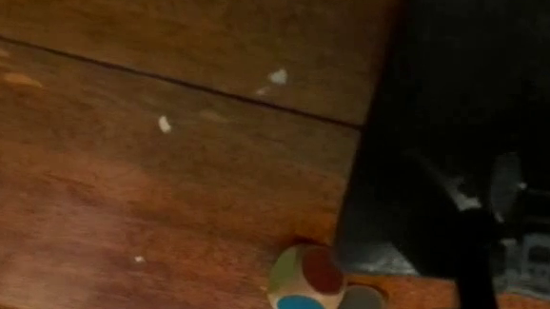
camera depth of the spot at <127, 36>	18.3 cm.
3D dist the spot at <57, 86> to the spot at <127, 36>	3.1 cm.
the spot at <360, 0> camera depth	16.0 cm.
